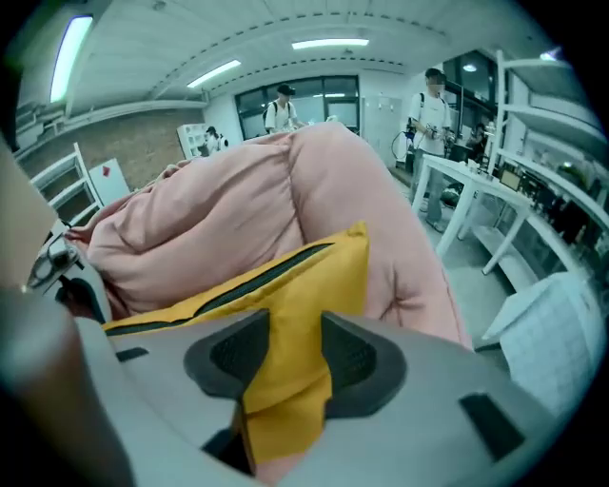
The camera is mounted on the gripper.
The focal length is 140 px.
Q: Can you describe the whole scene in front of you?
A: A grey gripper with black fingertips is at a yellow fabric item with a dark zip, in front of a large, puffy pink item. Behind it is a bright indoor workspace with white shelves, a white table and ceiling lights. Several people are in the background, some of them wearing dark caps.
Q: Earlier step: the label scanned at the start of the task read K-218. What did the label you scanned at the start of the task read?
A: The label read K-218.
Q: The pink bulk at x=238, y=205 — depth? Roughly is fine. Use a full sentence.
A: The distance from the camera to the pink bulk at x=238, y=205 comes out to 18 centimeters.
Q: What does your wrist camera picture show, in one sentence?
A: It shows a fisheye view of a gripper at a yellow zipped fabric item beside a big padded pink item, with people and shelving in the room behind.
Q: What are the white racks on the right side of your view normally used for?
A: Storing things
